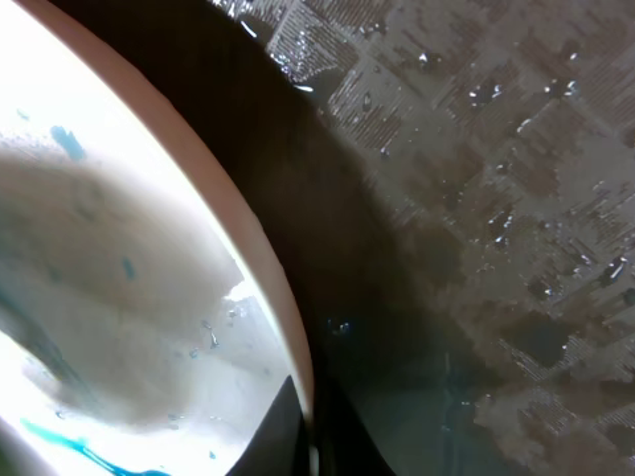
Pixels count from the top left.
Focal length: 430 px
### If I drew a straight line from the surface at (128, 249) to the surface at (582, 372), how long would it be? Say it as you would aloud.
Ninety-two millimetres

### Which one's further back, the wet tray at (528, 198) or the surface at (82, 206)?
The surface at (82, 206)

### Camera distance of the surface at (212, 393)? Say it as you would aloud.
One hundred eight millimetres

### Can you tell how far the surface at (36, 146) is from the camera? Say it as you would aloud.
Eighty-seven millimetres

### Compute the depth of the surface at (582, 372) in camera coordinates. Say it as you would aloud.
Seventy-seven millimetres

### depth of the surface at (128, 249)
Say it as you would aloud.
Ninety-two millimetres

